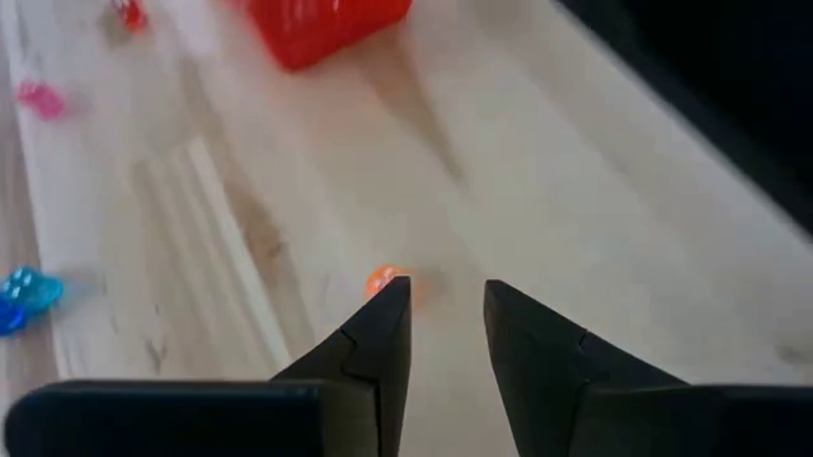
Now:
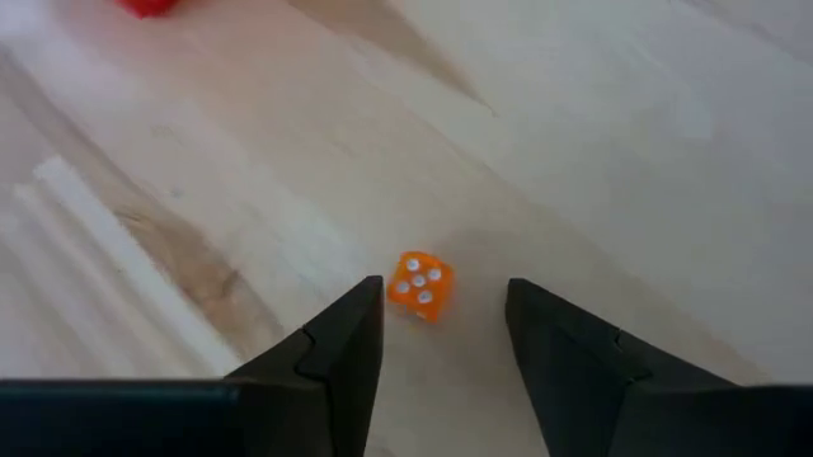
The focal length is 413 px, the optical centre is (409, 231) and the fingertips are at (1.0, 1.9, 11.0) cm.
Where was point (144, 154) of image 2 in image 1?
[253, 155]
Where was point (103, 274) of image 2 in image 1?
[204, 218]
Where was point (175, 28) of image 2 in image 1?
[299, 84]
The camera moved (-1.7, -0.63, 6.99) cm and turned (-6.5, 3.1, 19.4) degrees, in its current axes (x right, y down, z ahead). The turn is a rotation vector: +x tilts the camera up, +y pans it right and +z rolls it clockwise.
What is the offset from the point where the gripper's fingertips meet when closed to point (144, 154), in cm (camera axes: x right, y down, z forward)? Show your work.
In image 1: (253, 155)
Lens distortion: small
With the camera's turn undone = (253, 155) rotated by (6.5, -3.1, -19.4) degrees = (198, 167)
Parallax in x = 198 − 144 = 54 px
Pixels from centre = 198 − 409 = -211 px
Depth = (focal length × move right − pixels from centre × move ahead) / parallax = (413 × (-1.7) − (-211) × 6.99) / 54 = (-702.1 − (-1474.89)) / 54 = 772.79 / 54 = 14.3 cm
Right of the camera = (x − centre x) × depth / focal length = (144 − 409) × 14.3 / 413 = -9.2 cm
Down from the camera = (y − centre y) × depth / focal length = (154 − 231) × 14.3 / 413 = -2.7 cm
From the fingertips = (right, down, depth) − fingertips = (-9.2, -2.7, 14.3) − (1.0, 1.9, 11.0) = (-10.2, -4.6, 3.3) cm
Would the fingertips close on that exact spot? no
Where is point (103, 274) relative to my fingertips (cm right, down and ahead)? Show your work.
In image 1: (204, 218)
Lens distortion: small
With the camera's turn undone = (204, 218) rotated by (6.5, -3.1, -19.4) degrees = (175, 246)
Parallax in x = 175 − 103 = 72 px
Pixels from centre = 175 − 409 = -234 px
Depth = (focal length × move right − pixels from centre × move ahead) / parallax = (413 × (-1.7) − (-234) × 6.99) / 72 = (-702.1 − (-1635.66)) / 72 = 933.56 / 72 = 13.0 cm
Right of the camera ≈ -9.8 cm
Down from the camera ≈ 1.4 cm
From the fingertips = (right, down, depth) − fingertips = (-9.8, 1.4, 13.0) − (1.0, 1.9, 11.0) = (-10.8, -0.5, 2.0) cm
Would the fingertips close on that exact spot? no
